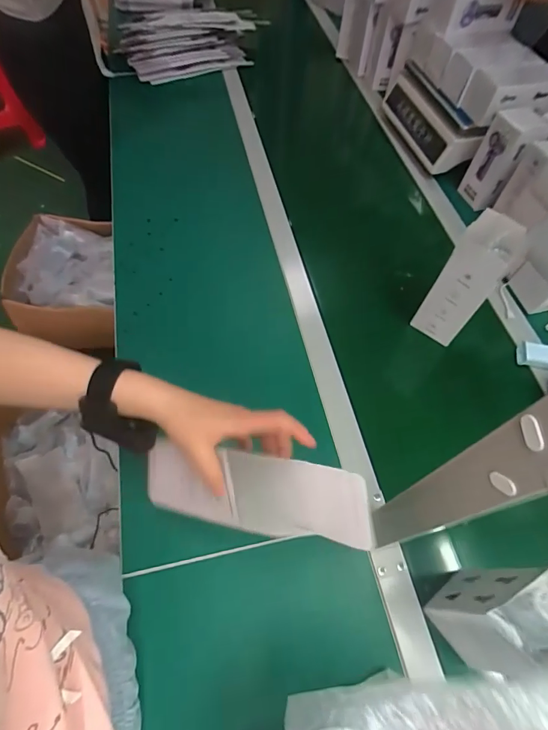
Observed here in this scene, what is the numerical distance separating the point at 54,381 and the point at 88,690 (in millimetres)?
227

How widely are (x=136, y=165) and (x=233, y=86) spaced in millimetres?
369

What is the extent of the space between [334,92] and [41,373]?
129.1 centimetres

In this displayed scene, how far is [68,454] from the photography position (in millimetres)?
1108

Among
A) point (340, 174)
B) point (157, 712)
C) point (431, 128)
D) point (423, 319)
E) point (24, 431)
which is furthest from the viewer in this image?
point (340, 174)

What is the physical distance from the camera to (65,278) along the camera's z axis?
124.1cm

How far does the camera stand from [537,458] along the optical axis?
19.6 cm

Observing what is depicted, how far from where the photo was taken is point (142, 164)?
1.02 meters

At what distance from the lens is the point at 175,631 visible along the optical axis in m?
0.44

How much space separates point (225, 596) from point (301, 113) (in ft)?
4.53

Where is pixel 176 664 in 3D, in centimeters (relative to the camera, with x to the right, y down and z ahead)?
(-10.4, 32.0, 42.0)

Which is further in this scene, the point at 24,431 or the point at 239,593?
the point at 24,431

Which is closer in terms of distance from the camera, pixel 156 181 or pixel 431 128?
pixel 431 128

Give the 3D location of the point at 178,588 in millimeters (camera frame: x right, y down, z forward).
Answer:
(-113, 264, 467)

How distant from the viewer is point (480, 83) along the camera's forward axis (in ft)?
2.50

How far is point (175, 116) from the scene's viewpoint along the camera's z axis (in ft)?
3.53

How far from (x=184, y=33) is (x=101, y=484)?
1.22 m

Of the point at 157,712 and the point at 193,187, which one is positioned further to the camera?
the point at 193,187

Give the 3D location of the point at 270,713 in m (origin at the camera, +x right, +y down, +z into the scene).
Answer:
(-0.003, 0.350, 0.395)

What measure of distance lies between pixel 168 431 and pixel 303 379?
0.56 m

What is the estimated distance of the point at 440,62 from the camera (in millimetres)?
853

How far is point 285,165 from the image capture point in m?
1.43

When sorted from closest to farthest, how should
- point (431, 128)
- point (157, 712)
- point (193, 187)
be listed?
point (157, 712) → point (431, 128) → point (193, 187)
